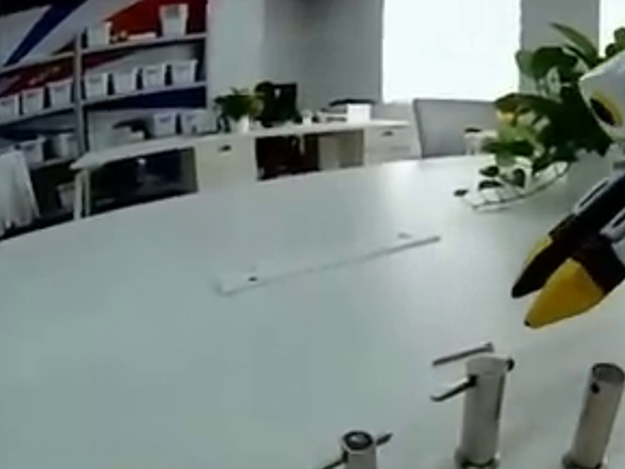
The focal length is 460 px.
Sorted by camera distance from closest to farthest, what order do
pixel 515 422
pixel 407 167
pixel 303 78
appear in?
pixel 515 422 < pixel 407 167 < pixel 303 78

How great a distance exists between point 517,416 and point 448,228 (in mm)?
417

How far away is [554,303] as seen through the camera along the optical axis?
235 mm

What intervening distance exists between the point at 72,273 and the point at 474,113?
1.74 m

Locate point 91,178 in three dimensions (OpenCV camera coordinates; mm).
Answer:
(-1943, -523, 3656)

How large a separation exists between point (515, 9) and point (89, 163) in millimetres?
3145

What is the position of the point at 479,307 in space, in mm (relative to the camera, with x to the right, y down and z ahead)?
(151, 66, 393)

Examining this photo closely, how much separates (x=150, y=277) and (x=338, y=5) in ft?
17.34

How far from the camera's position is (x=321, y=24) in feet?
17.71

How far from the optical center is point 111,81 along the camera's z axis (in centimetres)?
459.0

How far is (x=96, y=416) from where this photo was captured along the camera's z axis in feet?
0.93

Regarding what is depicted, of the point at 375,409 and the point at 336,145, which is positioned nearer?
the point at 375,409

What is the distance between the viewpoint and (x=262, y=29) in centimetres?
539.8

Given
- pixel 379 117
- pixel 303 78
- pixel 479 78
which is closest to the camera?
pixel 479 78

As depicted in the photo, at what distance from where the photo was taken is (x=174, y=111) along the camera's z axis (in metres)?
4.99

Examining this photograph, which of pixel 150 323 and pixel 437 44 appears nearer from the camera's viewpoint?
pixel 150 323

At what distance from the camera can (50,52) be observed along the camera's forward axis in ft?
14.47

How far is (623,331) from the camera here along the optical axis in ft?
1.05

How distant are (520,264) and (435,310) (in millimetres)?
162

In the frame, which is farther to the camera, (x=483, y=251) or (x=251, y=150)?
(x=251, y=150)

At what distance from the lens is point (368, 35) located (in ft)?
14.90

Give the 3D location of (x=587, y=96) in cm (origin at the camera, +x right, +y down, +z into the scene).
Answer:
(15.8, -8.8, 22.9)

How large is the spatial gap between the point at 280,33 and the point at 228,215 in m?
5.47
